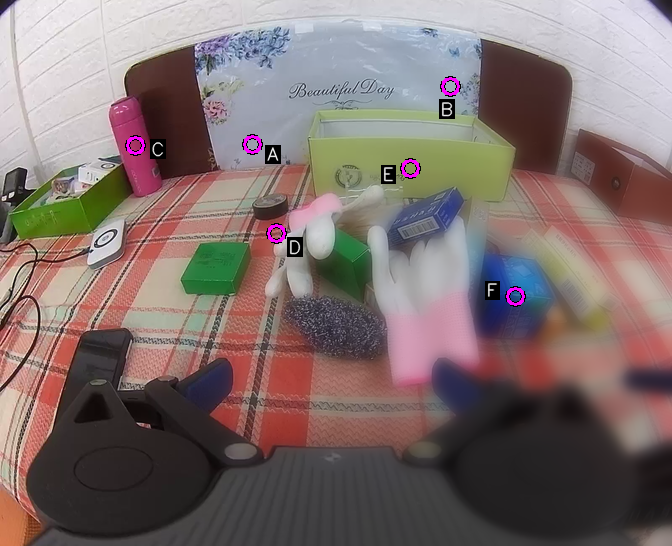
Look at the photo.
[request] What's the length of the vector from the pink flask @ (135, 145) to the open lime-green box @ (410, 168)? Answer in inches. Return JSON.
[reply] {"answer_in": 18.6}
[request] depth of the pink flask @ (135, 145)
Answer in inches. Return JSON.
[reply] {"answer_in": 17.5}
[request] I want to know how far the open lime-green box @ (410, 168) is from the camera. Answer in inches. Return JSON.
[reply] {"answer_in": 14.9}
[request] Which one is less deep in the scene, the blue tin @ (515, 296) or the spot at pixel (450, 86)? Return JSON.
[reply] {"answer": "blue tin @ (515, 296)"}
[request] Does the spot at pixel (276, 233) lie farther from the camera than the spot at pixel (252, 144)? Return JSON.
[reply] {"answer": false}
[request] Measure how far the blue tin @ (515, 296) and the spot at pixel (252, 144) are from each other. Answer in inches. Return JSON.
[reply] {"answer_in": 19.4}
